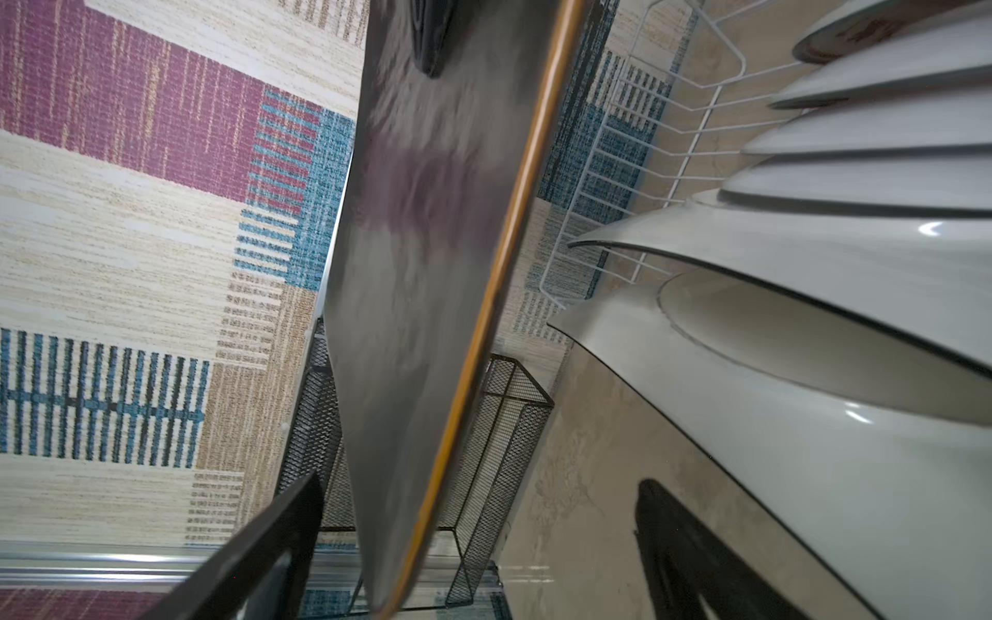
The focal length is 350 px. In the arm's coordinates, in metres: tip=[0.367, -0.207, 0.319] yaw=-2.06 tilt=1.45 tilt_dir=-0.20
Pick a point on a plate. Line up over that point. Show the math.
Plate: pixel (863, 474)
Spot straight below the gripper: (473, 500)
Error right in the picture ≈ 0.045 m
Error up in the picture ≈ 0.005 m
Picture right, in the arm's axes = (cos(yaw), sin(yaw)) = (cos(-2.06), sin(-2.06)) = (-0.470, -0.883)
Picture up, in the arm's axes = (-sin(yaw), cos(yaw)) = (0.883, -0.470)
Move = error right · picture right + error up · picture up = 0.045 · (-0.470, -0.883) + 0.005 · (0.883, -0.470) = (-0.017, -0.042) m
Goal = tip + move = (0.367, -0.207) + (-0.017, -0.042) = (0.350, -0.249) m
Distance to move = √((-0.017)² + (-0.042)²) = 0.045 m
Lined up before moving (within 0.02 m)? 0.045 ≥ 0.02, so no
